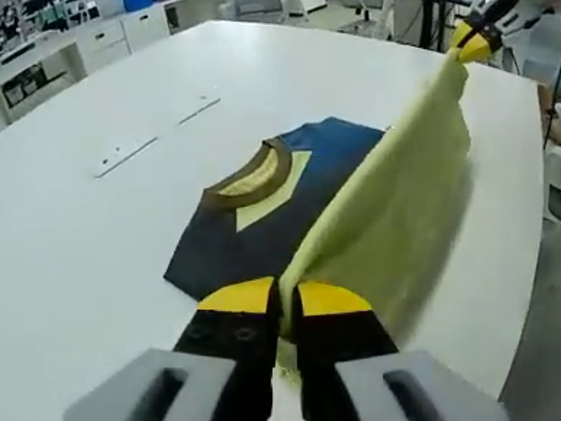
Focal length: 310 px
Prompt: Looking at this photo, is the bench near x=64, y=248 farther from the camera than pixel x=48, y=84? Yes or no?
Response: No

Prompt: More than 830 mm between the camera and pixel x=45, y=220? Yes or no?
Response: No

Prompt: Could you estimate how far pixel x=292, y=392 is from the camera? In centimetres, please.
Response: 21.8 cm

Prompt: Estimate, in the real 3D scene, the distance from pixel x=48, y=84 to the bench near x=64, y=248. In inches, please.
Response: 182.8 in

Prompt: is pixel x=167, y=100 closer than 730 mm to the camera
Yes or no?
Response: Yes

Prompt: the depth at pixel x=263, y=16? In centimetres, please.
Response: 234.1 cm

